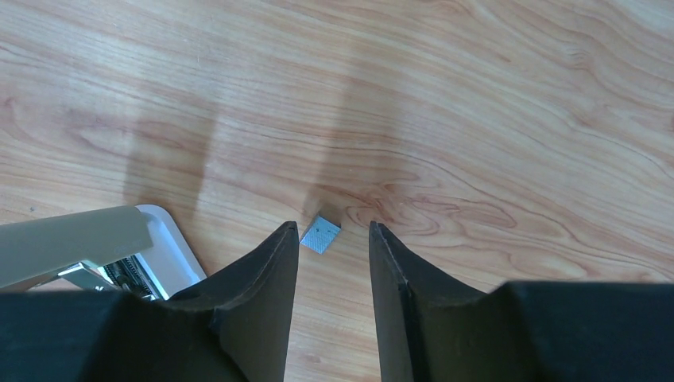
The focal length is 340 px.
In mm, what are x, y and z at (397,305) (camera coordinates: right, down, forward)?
(15, 27, 79)

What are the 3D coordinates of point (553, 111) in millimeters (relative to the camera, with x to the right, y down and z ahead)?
(94, -33, 145)

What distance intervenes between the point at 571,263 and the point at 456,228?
0.215 feet

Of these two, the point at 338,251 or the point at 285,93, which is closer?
the point at 285,93

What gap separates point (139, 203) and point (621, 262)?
0.796ft

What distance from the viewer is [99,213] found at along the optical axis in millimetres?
124

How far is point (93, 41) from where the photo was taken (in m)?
0.135

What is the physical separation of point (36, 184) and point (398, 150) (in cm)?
16.9

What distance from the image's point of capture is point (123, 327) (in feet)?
0.111

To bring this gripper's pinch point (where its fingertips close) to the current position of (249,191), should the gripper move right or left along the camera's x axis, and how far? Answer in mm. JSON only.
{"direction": "left", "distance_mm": 33}

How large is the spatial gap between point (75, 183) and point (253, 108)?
0.304 ft

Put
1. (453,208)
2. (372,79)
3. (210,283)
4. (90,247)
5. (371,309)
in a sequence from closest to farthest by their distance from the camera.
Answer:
(210,283)
(90,247)
(372,79)
(453,208)
(371,309)

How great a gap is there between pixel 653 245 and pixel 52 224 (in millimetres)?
257

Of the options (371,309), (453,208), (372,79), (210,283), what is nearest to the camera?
(210,283)

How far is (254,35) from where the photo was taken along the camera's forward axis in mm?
134

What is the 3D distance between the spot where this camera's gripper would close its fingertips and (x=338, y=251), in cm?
2.7

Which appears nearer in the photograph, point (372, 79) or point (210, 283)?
point (210, 283)

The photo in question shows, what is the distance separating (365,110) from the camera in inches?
5.69

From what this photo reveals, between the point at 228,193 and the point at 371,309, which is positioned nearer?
the point at 228,193

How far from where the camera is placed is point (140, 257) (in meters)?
0.140

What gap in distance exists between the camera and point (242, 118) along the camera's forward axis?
0.146 m

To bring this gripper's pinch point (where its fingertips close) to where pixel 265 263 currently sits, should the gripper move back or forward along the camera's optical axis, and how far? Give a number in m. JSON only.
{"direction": "back", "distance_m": 0.054}

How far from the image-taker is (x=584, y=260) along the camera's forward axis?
17.3 cm

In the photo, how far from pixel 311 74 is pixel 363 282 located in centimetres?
10.6

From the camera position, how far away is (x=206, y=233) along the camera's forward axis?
0.167 meters

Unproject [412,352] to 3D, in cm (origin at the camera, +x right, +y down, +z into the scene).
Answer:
(1.5, 3.1, 6.4)

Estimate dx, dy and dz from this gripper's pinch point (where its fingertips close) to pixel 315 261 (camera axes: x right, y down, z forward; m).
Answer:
(-0.003, 0.018, 0.024)
